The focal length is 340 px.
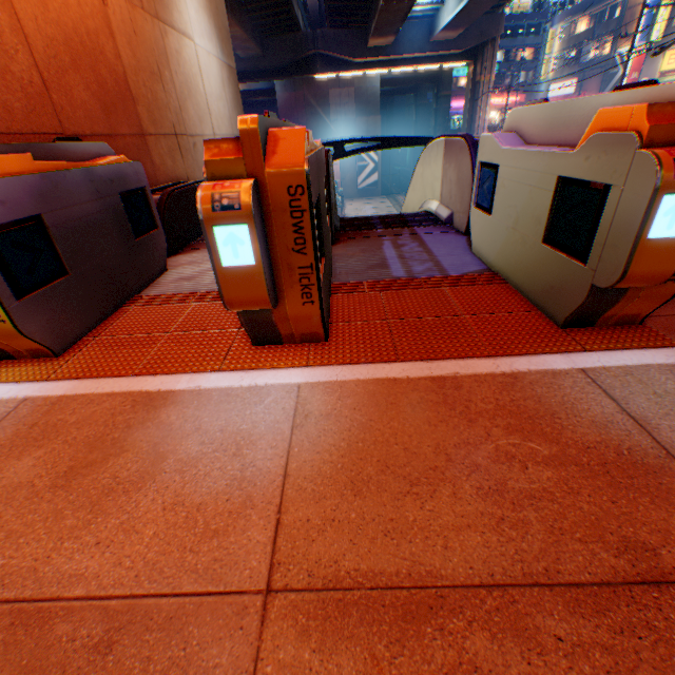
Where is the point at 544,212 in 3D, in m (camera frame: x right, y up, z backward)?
(1.34, 0.81, -2.19)

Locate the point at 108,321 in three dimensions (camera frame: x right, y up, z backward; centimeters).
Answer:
(-181, 13, -266)

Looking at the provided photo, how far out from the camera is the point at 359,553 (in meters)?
1.07

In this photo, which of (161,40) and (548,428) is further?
(161,40)

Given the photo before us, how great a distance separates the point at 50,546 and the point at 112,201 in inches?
104

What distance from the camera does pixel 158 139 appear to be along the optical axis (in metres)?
4.86

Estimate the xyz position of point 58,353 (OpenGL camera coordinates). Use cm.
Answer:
(-183, -11, -221)

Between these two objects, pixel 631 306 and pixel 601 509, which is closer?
pixel 601 509

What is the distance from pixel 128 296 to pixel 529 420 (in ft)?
10.3

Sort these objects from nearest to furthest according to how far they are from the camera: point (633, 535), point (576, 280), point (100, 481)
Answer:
point (633, 535) → point (100, 481) → point (576, 280)

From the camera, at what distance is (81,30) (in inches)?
137

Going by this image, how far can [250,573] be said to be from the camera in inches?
40.8

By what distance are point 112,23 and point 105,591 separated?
571cm

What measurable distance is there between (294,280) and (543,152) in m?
1.81

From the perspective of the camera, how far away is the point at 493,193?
2967 mm

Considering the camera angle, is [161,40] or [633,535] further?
[161,40]

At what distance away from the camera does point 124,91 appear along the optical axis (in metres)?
4.15

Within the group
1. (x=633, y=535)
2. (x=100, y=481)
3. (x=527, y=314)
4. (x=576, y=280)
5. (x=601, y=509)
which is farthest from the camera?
(x=527, y=314)

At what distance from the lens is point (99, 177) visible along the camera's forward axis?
2684mm

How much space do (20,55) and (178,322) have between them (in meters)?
2.65

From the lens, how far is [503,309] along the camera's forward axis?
2.37m

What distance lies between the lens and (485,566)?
3.31ft

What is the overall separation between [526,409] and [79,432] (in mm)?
2106
